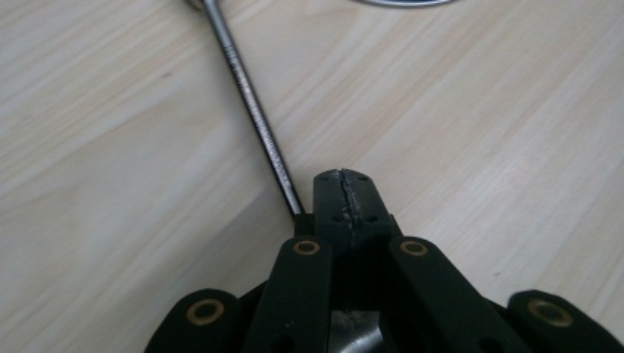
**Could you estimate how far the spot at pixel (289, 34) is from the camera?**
About 135 millimetres.

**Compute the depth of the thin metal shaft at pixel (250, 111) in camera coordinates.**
About 126 millimetres.

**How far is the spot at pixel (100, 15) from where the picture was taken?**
About 128 millimetres.

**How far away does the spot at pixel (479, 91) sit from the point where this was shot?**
About 139 millimetres.

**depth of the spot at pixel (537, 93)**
About 142 millimetres.

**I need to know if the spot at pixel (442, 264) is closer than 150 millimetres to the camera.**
Yes.

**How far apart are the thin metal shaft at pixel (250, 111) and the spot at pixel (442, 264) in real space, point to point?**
About 90 millimetres.

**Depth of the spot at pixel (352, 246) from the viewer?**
About 78 millimetres.

